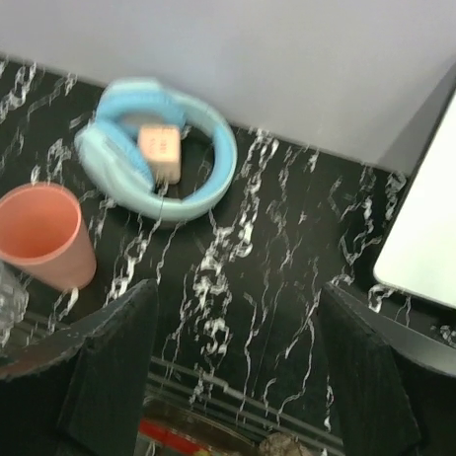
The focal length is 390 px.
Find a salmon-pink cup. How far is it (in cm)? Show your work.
Location: (36, 227)
Opposite edges: (27, 272), (70, 192)
Size in the image = √((70 - 27)² + (272 - 192)²) = 91 px
Real size ≈ 8.9 cm
Distance = focal length × real size / size in the image = 390 × 8.9 / 91 = 38.1 cm
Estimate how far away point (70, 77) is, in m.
0.63
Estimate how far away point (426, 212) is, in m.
0.46
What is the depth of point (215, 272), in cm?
50.8
